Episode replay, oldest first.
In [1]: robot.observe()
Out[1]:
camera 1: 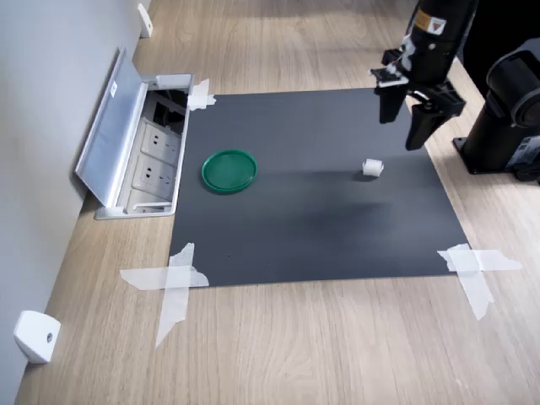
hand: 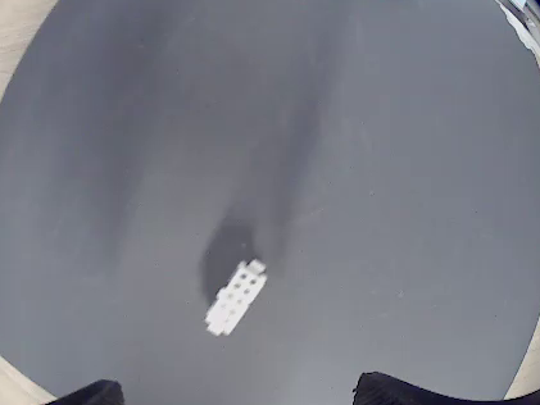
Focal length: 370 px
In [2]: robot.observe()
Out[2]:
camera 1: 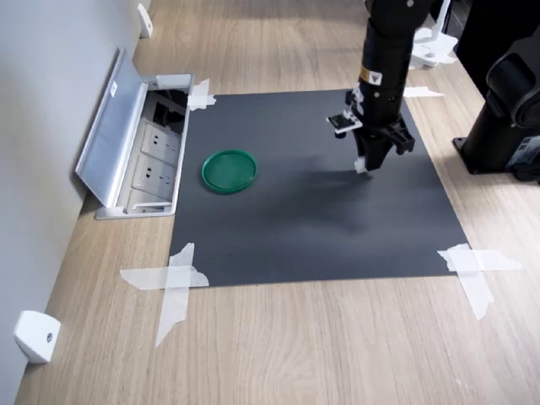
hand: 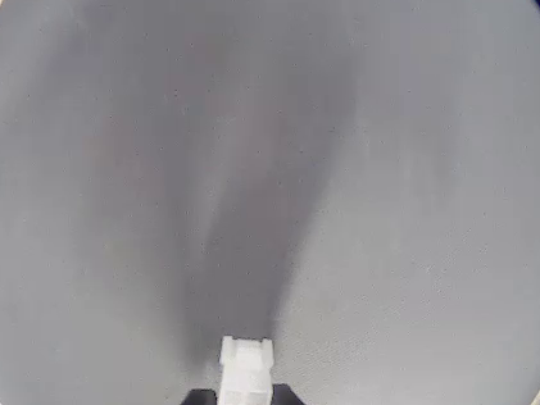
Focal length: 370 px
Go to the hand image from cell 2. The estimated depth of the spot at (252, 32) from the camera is 9.0 cm.
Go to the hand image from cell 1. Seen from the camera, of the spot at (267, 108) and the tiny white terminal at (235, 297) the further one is the spot at (267, 108).
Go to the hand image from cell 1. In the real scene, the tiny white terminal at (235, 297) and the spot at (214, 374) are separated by 4.5 cm, point to point.
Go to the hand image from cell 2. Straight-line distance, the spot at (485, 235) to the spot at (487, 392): 7.7 cm.
